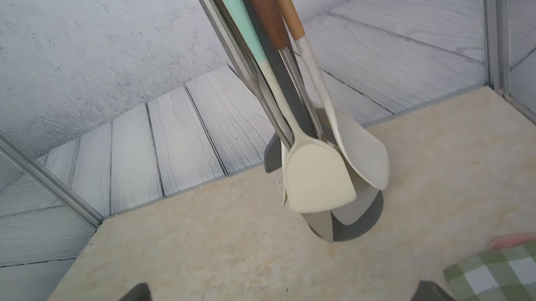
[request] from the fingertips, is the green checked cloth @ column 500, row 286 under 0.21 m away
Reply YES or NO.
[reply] NO
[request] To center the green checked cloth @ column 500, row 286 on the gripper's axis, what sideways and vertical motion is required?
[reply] right 0.223 m, then down 0.170 m
